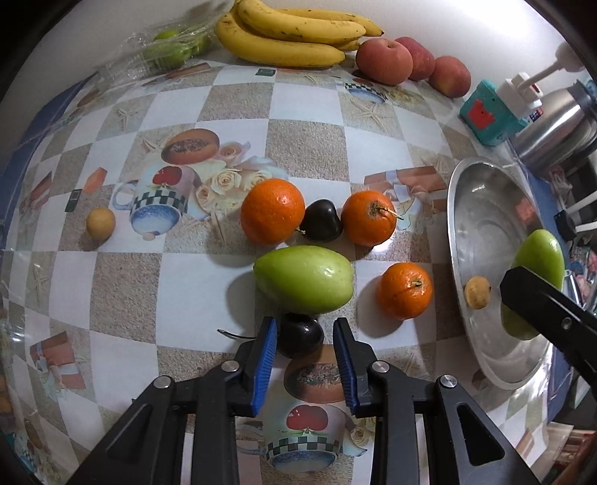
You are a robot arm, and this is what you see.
Depth estimate for the green mango @ (304, 279), please. (in centimetres) Number only. -> 11.3
The dark plum @ (300, 340) is how far from the camera, in centimetres? Number only. -> 12.2
Depth check: which is nearer the camera, the spot at (239, 193) or the basin @ (481, 209)? -> spot at (239, 193)
